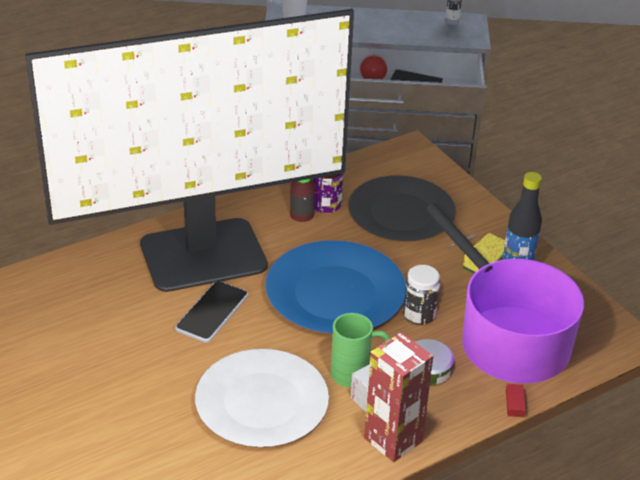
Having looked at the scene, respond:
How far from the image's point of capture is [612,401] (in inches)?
127.30

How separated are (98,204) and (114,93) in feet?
0.755

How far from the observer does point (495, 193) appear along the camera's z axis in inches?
154.55

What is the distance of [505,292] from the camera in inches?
88.25

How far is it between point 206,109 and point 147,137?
0.114 m

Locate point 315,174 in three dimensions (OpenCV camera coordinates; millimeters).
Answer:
(-9, -124, 2318)

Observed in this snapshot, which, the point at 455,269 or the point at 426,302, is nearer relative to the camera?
the point at 426,302

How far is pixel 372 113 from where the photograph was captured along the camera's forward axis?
3.699 meters

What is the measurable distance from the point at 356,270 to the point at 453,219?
247mm

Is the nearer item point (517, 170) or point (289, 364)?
point (289, 364)

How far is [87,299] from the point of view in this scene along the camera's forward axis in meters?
2.249

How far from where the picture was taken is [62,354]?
2.137 metres

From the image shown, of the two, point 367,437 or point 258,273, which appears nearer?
point 367,437

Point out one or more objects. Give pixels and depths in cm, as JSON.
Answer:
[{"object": "block", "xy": [515, 400], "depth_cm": 206.3}, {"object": "bottle", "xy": [302, 200], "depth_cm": 241.2}]

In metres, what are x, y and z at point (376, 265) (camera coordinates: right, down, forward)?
(0.107, 0.048, 2.329)

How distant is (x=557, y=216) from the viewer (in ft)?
12.609

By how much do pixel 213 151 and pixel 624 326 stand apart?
0.812 meters

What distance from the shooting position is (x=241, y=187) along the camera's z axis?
7.477 ft
